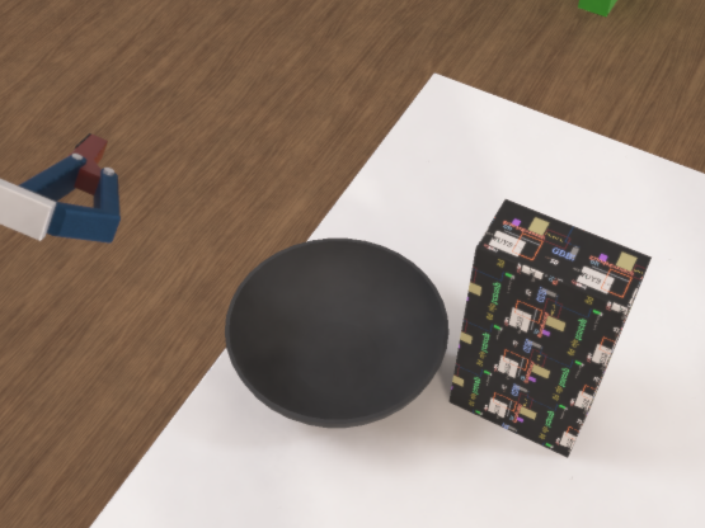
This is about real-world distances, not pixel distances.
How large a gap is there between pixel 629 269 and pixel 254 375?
268 millimetres

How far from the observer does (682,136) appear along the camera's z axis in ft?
7.115

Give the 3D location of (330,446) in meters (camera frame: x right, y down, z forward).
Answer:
(-0.015, 0.123, 0.658)

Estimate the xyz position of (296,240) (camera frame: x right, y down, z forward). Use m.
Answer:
(-0.113, -0.048, 1.975)

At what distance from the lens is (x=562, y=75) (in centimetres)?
228.9

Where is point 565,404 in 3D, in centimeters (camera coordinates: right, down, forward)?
(13.4, 8.8, 60.8)

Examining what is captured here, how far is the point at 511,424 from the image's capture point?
2.160 ft

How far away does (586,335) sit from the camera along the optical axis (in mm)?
549

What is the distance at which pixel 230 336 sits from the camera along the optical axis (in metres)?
0.659

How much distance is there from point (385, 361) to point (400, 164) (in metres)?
0.199

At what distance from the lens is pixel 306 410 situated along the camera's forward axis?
662 millimetres

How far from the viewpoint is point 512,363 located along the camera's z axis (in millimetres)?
605

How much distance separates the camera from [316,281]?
28.36 inches

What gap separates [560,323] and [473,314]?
0.192 feet

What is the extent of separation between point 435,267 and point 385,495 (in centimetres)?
19.4

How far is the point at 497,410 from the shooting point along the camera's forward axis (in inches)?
25.77

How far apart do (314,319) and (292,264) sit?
1.71 inches
